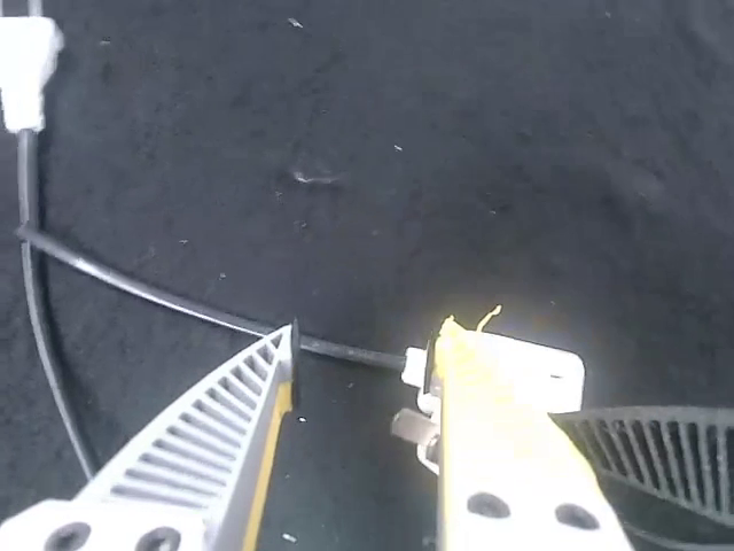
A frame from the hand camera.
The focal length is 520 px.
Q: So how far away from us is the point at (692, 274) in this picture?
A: It's 20.4 centimetres away.
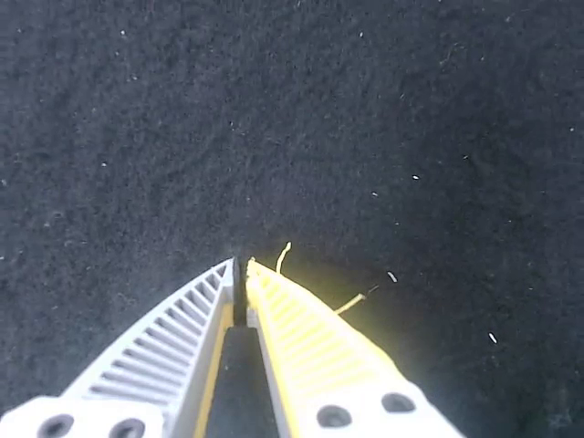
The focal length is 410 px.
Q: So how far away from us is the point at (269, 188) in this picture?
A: It's 14.1 centimetres away.
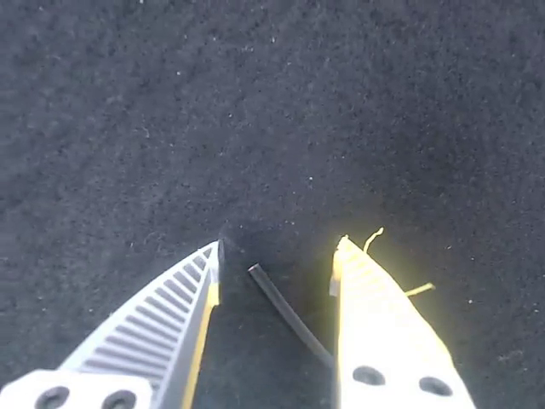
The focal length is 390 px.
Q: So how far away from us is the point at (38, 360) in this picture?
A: It's 12.6 centimetres away.
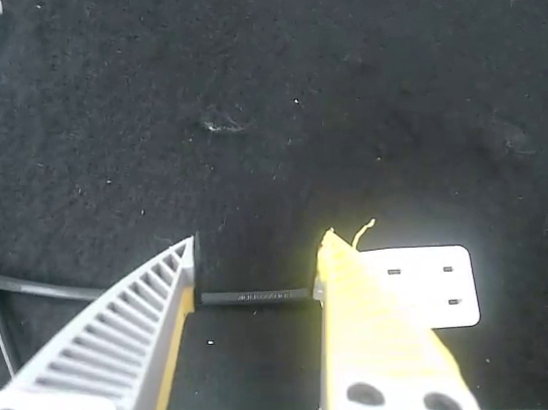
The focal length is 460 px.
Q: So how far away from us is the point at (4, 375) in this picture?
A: It's 15.1 centimetres away.
